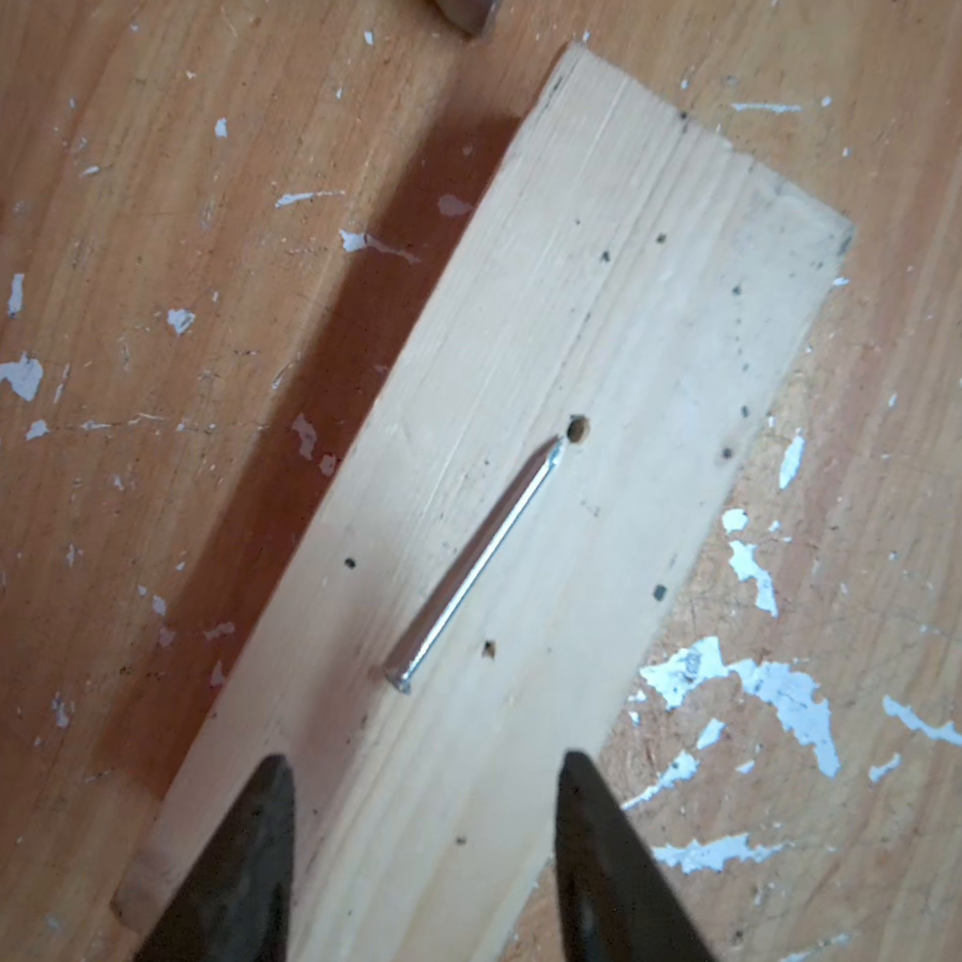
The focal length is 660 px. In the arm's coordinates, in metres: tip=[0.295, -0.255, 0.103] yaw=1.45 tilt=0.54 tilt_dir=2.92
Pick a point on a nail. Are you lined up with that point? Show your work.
Nail: at (475, 560)
Spot straight below the gripper: (414, 689)
Offset right in the image ≈ 0.013 m
Offset up in the image ≈ 0.025 m
Image right, in the arm's axes = (cos(yaw), sin(yaw)) = (cos(1.45), sin(1.45)) = (0.121, 0.993)
Image up, in the arm's axes = (-sin(yaw), cos(yaw)) = (-0.993, 0.121)
Move = offset right × image right + offset up × image up = 0.013 × (0.121, 0.993) + 0.025 × (-0.993, 0.121) = (-0.023, 0.016) m
Goal = tip + move = (0.295, -0.255) + (-0.023, 0.016) = (0.272, -0.239) m
Distance to move = √((-0.023)² + 0.016²) = 0.028 m
Lined up (within 0.02 m)? 0.028 ≥ 0.02, so no
